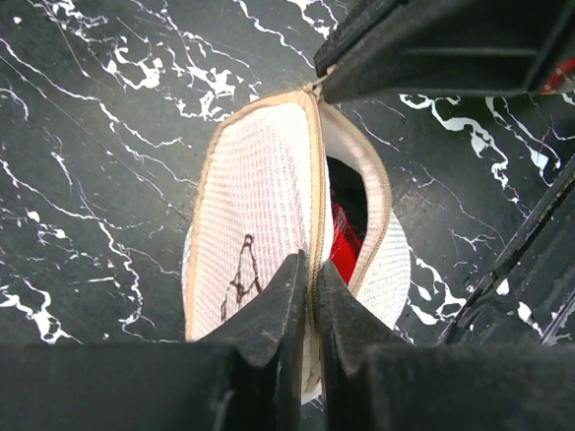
The camera is separated from the point at (93, 182) by 12.8 in.
The camera is separated from the point at (407, 68) by 6.3 in.
The camera is separated from the point at (443, 300) by 13.9 in.
The camera is separated from the point at (139, 309) by 12.8 in.
The camera is separated from the point at (20, 190) by 12.6 in.
The camera is separated from the point at (74, 141) by 12.8 in.
